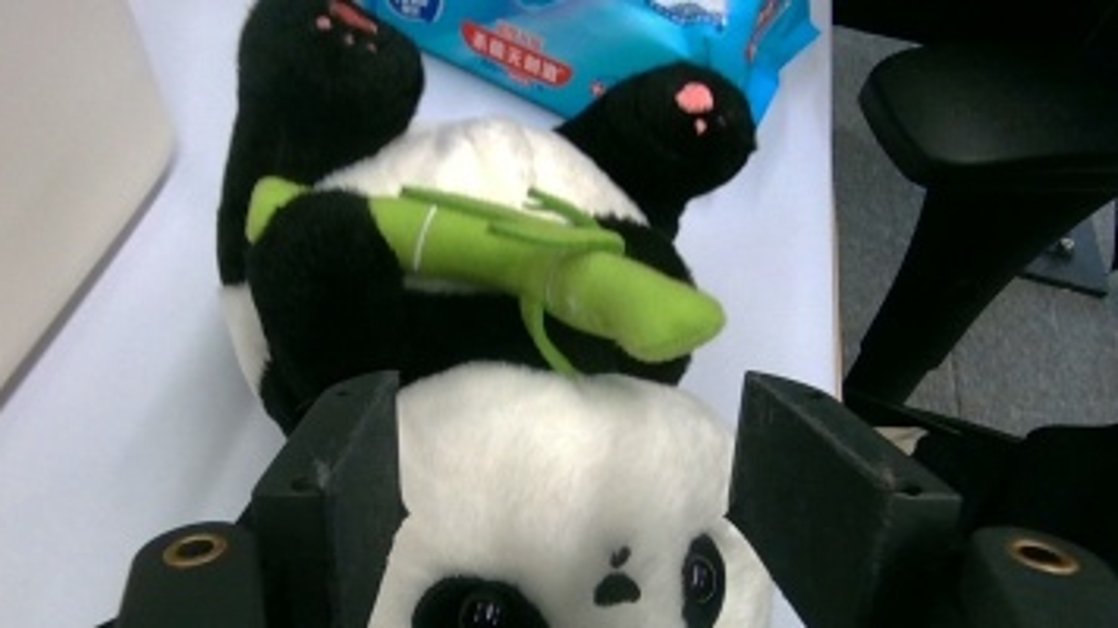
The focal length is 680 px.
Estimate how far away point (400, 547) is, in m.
0.138
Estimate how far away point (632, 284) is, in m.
0.139
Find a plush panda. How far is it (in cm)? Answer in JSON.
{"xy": [551, 290], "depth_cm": 15.4}
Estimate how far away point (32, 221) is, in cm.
23.6
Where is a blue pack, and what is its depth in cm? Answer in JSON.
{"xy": [551, 48], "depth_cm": 32.3}
